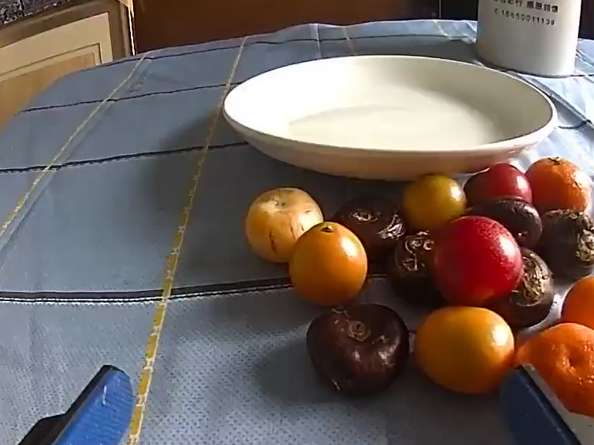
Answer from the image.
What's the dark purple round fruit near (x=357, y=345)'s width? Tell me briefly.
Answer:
4.0cm
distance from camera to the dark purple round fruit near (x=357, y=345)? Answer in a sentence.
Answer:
The camera is 17.3cm from the dark purple round fruit near (x=357, y=345).
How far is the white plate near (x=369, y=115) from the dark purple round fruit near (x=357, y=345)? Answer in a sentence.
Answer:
I'd say 25.7cm.
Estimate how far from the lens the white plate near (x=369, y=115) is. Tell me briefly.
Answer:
Somewhere near 37.7cm.
